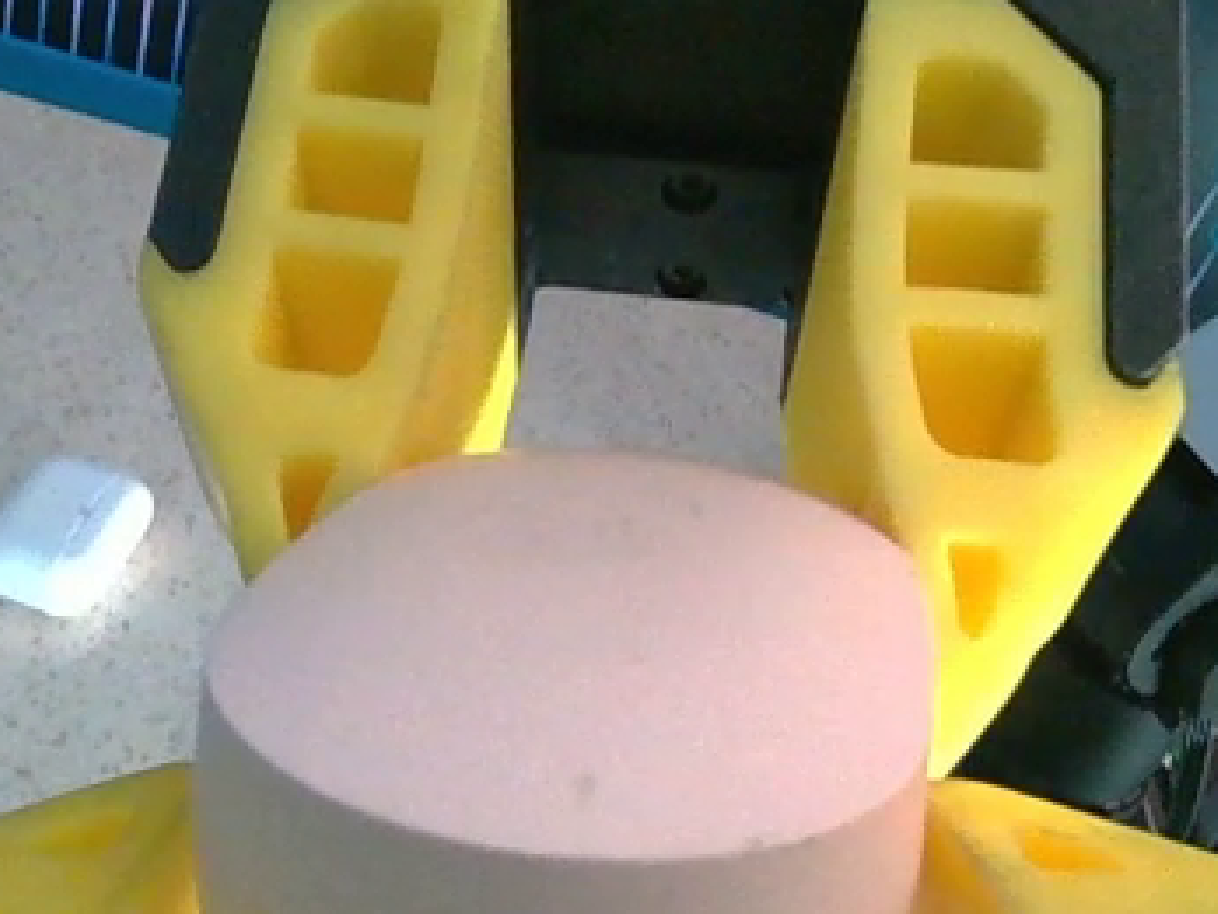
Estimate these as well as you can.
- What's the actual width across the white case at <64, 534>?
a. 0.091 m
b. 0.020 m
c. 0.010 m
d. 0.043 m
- d.
